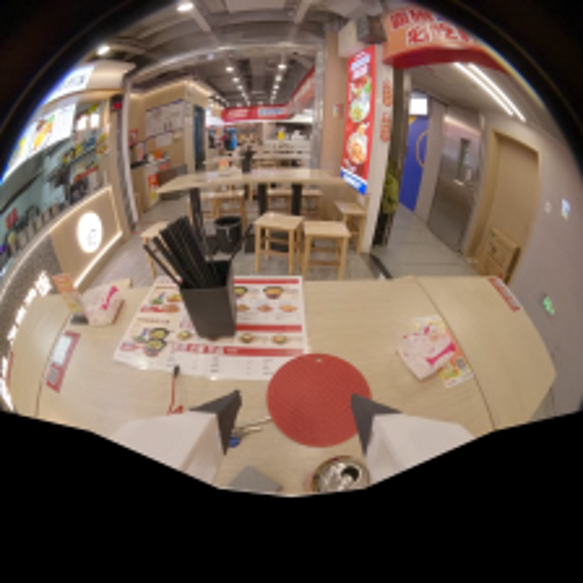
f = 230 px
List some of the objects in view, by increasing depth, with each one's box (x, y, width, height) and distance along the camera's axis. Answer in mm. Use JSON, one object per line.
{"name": "metal beverage can", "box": [310, 455, 60, 37], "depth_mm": 166}
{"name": "grey flat object", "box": [229, 466, 52, 26], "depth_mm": 218}
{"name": "red round mat", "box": [268, 354, 102, 94], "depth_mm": 345}
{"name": "black chopstick", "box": [154, 237, 41, 52], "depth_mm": 355}
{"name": "paper menu", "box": [414, 315, 60, 73], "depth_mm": 370}
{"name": "paper menu", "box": [115, 278, 192, 102], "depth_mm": 447}
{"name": "wooden stool", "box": [141, 221, 31, 57], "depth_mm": 1523}
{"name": "wooden stool", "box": [255, 211, 47, 65], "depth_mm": 1566}
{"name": "wooden stool", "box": [302, 221, 49, 57], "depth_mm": 1566}
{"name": "black trash bin", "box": [213, 216, 29, 36], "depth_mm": 1894}
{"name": "wooden stool", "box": [336, 200, 31, 52], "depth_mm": 1939}
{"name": "wooden stool", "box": [302, 187, 21, 34], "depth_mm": 2274}

